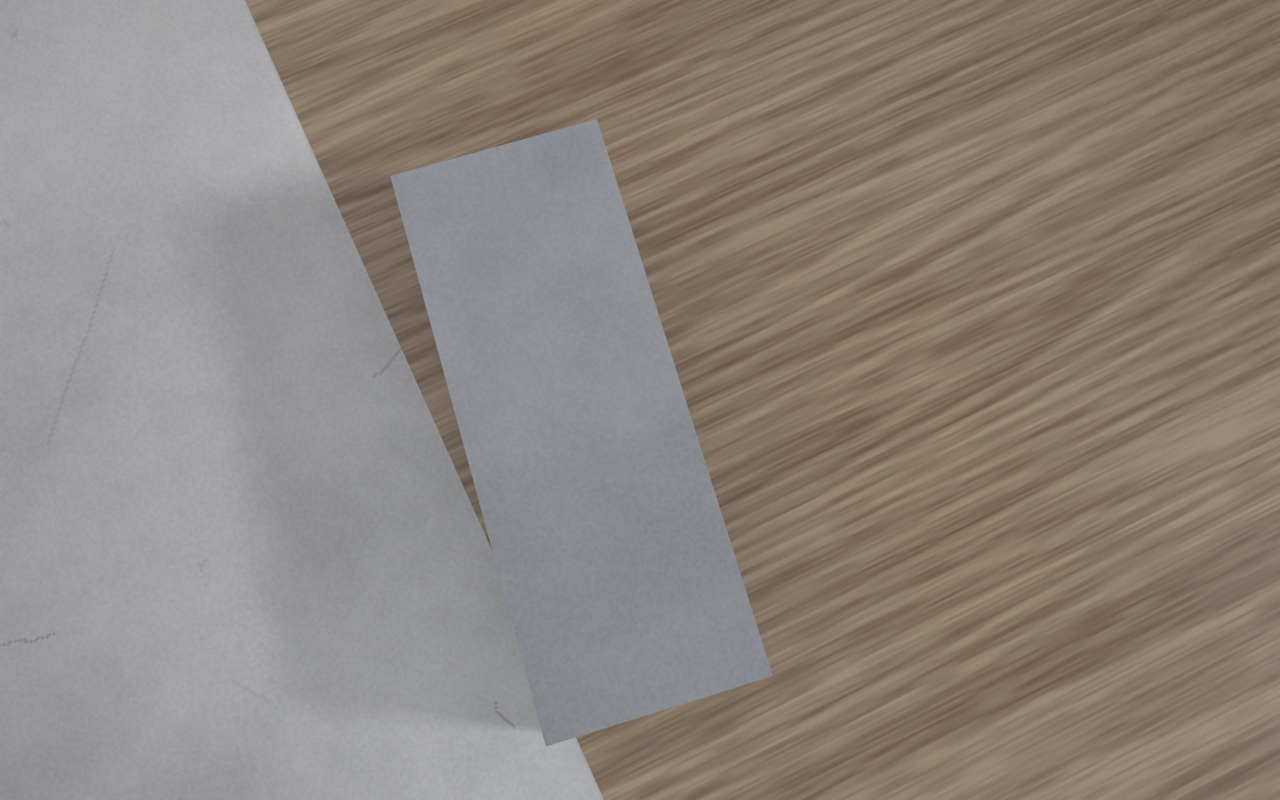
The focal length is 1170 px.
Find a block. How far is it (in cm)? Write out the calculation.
Location: (577, 434)
Opposite edges: (503, 145), (659, 710)
Apparent size = sqrt((659 - 503)^2 + (710 - 145)^2) = 586 px
Actual size: about 10.2 cm
Depth = focal length * actual size / apparent size = 1170 * 10.2 / 586 = 20.4 cm
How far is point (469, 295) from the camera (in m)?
0.20
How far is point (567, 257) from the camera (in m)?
0.21
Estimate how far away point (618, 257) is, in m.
0.21
